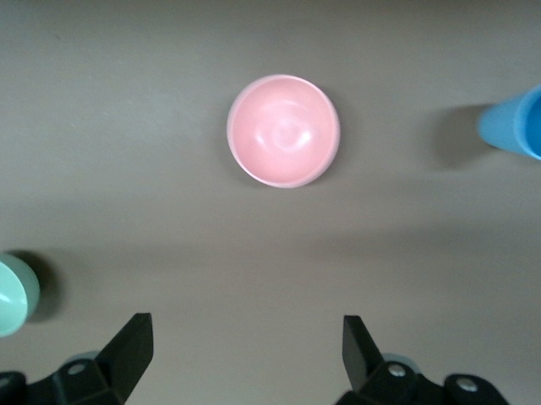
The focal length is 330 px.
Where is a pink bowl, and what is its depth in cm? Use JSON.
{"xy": [283, 128], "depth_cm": 44.4}
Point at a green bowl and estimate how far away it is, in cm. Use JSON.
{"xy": [14, 295], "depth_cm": 54.1}
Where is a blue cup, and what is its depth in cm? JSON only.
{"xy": [511, 125], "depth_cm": 34.2}
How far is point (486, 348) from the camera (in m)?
0.489
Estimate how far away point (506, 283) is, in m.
0.466
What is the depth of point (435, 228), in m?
0.461
